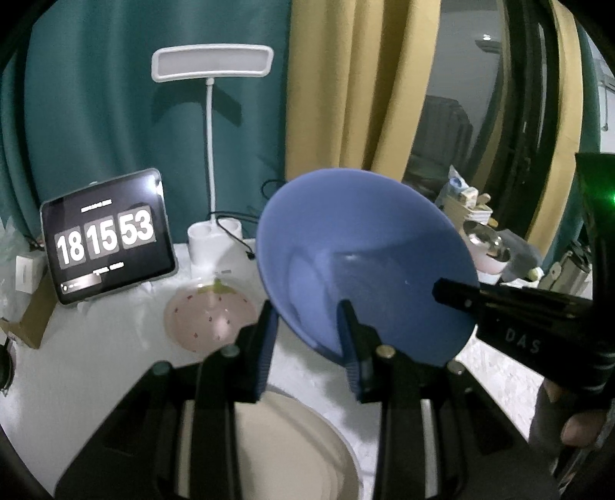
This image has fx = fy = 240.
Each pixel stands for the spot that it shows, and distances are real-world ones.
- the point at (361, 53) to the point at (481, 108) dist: 47.6 inches.
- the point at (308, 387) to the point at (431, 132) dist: 42.5 inches.
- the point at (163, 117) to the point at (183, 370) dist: 13.8 inches.
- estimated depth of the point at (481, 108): 35.2 inches.
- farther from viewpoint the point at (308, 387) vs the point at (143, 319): The point at (143, 319).
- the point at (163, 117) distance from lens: 10.5 inches.
